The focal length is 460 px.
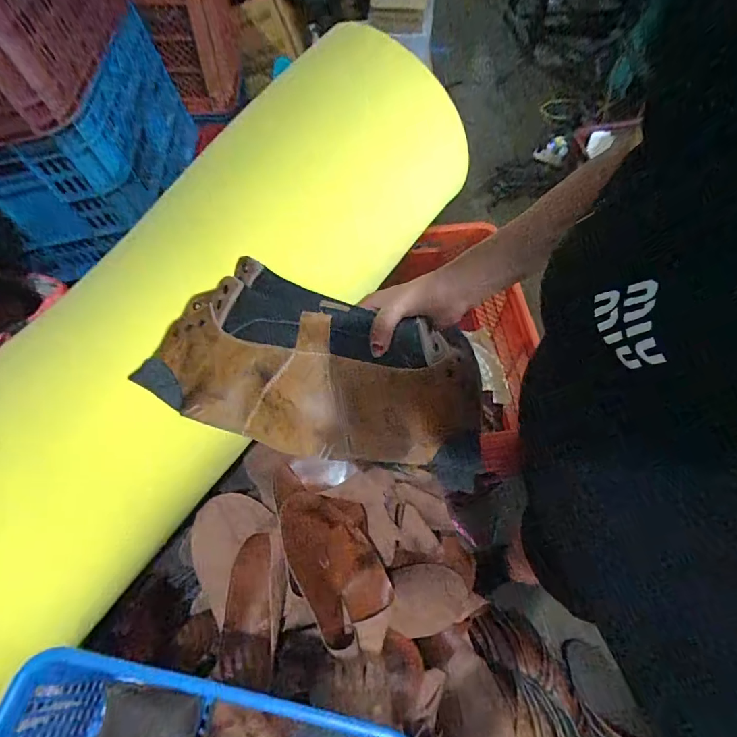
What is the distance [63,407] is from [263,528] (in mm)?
406

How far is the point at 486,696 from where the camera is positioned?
34.43 inches

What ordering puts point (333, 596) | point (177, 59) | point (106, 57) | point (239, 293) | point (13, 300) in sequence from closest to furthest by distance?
point (239, 293) → point (333, 596) → point (106, 57) → point (13, 300) → point (177, 59)

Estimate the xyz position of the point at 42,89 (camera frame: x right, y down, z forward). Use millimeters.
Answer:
(-572, -491, 806)

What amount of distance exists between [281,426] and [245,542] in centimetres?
33.5

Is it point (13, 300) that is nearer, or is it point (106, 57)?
point (106, 57)

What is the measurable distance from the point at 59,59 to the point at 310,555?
36.64 inches

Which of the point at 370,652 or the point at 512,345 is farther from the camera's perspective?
the point at 512,345

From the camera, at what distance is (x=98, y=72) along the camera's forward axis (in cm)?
84.3

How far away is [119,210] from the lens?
91.4cm

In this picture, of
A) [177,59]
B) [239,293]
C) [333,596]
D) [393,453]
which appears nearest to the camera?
[393,453]

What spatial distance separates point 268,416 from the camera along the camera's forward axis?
0.43 m

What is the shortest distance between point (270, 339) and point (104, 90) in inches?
31.05

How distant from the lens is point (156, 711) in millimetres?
562

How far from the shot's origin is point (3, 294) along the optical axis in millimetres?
1011

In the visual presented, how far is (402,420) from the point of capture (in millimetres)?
413

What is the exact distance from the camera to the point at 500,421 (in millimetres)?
1025

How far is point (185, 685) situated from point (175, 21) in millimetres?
1358

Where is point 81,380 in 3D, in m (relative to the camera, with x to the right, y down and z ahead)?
(-0.490, 0.020, 0.783)

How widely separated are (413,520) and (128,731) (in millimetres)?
509

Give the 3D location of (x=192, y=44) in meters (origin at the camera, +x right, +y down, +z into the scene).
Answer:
(-0.435, -0.798, 1.130)

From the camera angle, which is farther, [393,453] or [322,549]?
[322,549]

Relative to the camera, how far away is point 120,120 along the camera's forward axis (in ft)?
2.95
